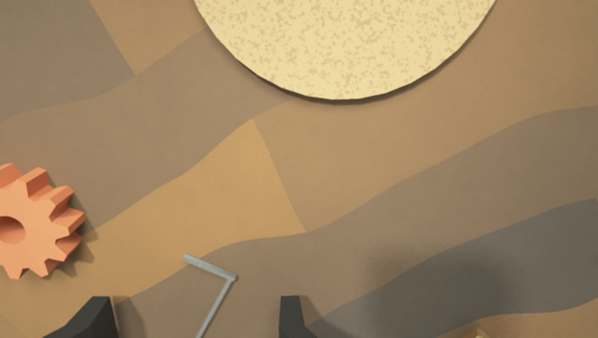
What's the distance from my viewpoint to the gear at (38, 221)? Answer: about 13.2 cm
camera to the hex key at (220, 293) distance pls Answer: about 15.3 cm
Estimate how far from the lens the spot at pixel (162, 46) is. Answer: about 12.2 cm
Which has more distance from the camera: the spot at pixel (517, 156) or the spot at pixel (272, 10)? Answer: the spot at pixel (517, 156)
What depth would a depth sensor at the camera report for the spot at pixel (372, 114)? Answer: about 13.0 cm
